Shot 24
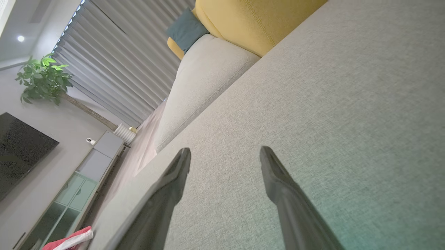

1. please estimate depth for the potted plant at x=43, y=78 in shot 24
Approx. 8.2 ft.
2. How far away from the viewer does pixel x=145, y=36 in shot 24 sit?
Approx. 10.3 ft.
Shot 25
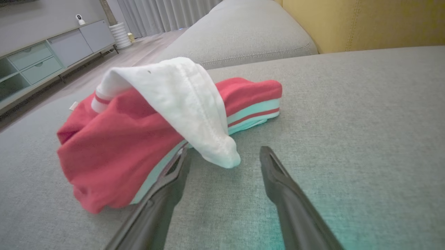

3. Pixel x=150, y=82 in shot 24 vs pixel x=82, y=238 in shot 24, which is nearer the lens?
Pixel x=82, y=238 in shot 24.
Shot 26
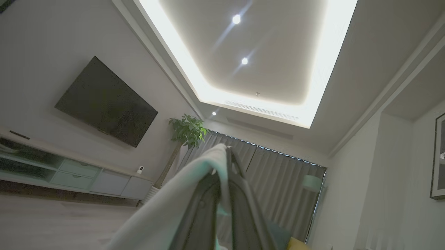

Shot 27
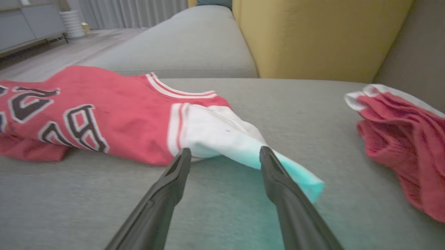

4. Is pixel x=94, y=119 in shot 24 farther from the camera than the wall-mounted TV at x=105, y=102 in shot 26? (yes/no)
Yes.
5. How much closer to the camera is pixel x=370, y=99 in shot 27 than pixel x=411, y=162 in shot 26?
4.0 ft.
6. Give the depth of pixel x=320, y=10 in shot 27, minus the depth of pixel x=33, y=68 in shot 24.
-6.9 ft.
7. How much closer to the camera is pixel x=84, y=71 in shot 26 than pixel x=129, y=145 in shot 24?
4.6 ft.
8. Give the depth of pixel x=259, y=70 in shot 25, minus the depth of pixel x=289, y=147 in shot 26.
-11.2 ft.
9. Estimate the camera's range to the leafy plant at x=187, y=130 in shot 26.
Approx. 11.4 ft.
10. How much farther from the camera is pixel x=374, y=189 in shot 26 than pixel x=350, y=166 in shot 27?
4.0 ft.
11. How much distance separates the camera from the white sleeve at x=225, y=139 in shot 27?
Approx. 0.5 ft.
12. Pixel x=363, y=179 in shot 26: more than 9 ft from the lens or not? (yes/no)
No.
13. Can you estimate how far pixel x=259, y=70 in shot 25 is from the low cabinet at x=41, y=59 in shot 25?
Approx. 8.2 ft.
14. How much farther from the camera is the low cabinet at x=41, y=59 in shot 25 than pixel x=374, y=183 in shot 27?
5.0 ft.
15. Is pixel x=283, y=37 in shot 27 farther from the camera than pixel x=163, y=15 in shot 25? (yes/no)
No.
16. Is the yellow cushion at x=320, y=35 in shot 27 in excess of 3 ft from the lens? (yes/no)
No.
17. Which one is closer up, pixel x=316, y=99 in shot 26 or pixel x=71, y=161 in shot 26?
Pixel x=71, y=161 in shot 26.
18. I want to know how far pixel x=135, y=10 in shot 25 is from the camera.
Approx. 10.4 ft.
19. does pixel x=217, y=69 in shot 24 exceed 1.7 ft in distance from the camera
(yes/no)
Yes.
